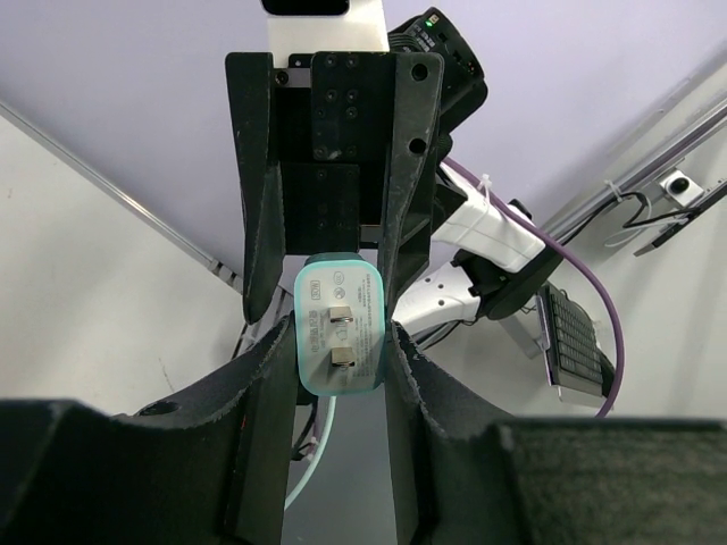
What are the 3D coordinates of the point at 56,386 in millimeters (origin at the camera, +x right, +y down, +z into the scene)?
(-293, 107, 422)

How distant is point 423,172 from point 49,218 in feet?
1.76

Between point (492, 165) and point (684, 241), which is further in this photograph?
point (684, 241)

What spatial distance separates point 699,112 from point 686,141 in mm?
63

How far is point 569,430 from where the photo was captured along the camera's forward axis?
0.03m

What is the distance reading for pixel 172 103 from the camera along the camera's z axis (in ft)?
2.20

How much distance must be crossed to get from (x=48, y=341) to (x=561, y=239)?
74.3 cm

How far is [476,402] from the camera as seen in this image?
0.267 ft

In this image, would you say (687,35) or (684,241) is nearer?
(687,35)

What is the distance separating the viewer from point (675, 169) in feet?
2.27

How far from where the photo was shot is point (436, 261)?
828mm

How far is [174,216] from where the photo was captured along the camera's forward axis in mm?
761

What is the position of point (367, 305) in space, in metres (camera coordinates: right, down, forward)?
(0.002, 0.009, 0.133)

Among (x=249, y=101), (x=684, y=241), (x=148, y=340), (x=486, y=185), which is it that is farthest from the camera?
(x=684, y=241)

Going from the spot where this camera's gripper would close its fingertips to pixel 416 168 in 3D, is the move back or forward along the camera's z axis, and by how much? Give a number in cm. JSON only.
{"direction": "forward", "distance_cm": 4.1}

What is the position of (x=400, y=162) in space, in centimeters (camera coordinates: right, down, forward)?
(1.7, -4.8, 19.0)

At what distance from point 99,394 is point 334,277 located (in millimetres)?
425

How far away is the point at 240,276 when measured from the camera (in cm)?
81.2

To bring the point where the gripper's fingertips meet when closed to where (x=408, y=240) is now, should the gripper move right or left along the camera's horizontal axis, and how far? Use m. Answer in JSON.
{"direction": "right", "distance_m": 0.029}

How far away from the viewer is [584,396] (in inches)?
27.12

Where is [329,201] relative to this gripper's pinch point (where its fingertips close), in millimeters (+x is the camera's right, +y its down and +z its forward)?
(-10, -55, 77)

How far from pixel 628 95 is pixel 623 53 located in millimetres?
65

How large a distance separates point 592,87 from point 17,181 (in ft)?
2.66

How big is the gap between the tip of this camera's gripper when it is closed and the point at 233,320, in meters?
0.57

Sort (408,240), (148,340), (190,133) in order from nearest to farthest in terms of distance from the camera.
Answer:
(408,240) → (148,340) → (190,133)

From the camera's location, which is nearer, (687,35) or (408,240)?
(408,240)

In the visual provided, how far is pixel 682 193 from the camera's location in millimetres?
682
